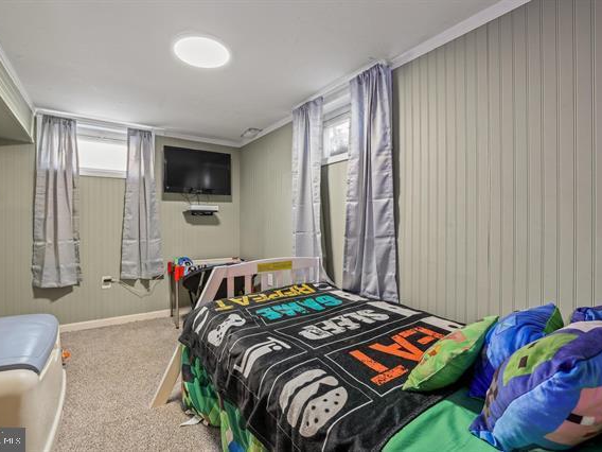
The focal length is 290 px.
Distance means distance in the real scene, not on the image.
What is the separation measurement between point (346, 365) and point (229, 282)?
1.15 m

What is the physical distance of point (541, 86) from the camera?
144cm

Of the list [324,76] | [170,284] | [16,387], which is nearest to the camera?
[16,387]

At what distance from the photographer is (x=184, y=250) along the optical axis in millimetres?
3728

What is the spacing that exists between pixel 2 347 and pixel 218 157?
2.93 metres

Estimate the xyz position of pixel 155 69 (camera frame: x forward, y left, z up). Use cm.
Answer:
(211, 108, 116)

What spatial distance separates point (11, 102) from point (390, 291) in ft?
10.2

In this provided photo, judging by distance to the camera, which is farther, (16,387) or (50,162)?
(50,162)

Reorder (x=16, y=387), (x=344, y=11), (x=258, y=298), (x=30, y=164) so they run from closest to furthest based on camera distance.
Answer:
(x=16, y=387)
(x=344, y=11)
(x=258, y=298)
(x=30, y=164)

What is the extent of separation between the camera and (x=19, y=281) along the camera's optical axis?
9.26ft

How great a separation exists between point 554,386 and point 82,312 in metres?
3.90

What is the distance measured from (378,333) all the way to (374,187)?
1049 millimetres

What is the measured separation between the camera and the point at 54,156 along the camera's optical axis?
2891 mm

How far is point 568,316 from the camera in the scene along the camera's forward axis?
1.38 metres

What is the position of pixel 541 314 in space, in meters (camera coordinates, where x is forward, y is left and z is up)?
(1.03, -0.83, -0.31)

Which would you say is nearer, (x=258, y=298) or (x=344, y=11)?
(x=344, y=11)

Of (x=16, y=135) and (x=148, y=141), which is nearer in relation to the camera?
(x=16, y=135)

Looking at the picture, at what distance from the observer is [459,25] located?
5.59 ft

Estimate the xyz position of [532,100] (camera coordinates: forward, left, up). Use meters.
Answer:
(1.47, -1.14, 0.62)

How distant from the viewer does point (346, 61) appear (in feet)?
6.80

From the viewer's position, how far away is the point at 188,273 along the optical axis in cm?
314

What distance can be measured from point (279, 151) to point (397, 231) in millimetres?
1829

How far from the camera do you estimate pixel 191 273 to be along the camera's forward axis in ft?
9.55
